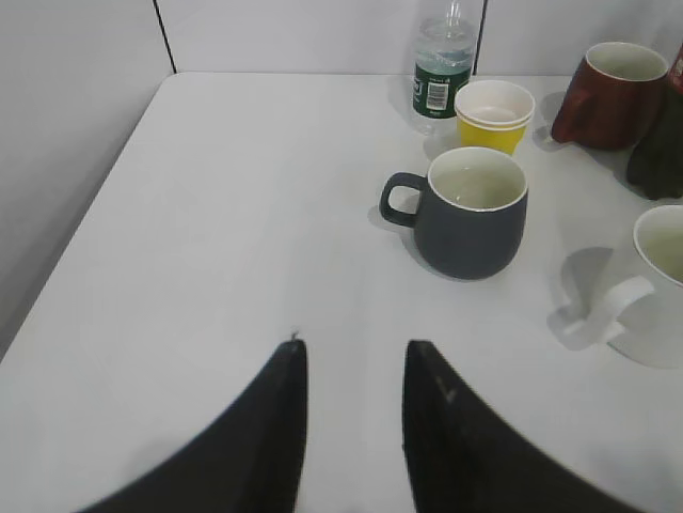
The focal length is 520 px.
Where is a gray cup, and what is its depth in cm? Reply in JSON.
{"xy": [470, 214], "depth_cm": 38.2}
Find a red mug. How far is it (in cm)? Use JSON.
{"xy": [614, 95], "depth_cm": 51.3}
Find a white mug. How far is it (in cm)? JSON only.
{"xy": [651, 282], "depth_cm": 34.9}
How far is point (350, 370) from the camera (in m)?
0.387
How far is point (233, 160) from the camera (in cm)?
56.2
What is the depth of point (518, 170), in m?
0.412
